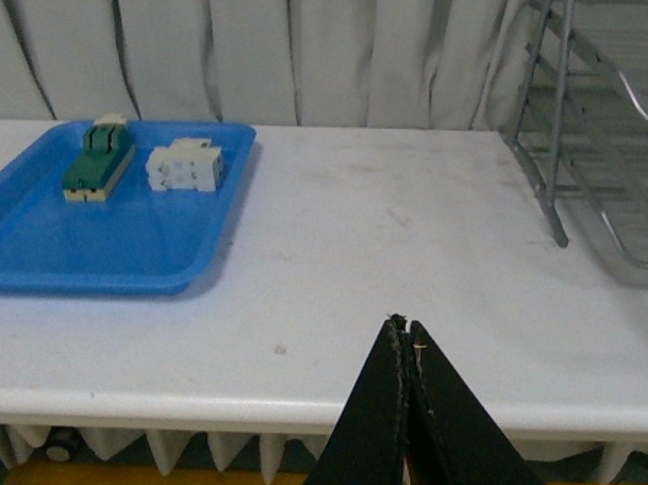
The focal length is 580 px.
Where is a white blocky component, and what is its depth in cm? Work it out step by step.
Location: (189, 164)
Edge pixels: (147, 165), (222, 165)
Size in the image = 222 - 147 = 75 px
Physical size ≈ 8.2 cm
Depth = focal length * physical size / size in the image = 580 * 8.2 / 75 = 63.4 cm
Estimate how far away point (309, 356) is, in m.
0.445
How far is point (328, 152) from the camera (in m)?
0.747
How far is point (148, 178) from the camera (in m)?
0.642
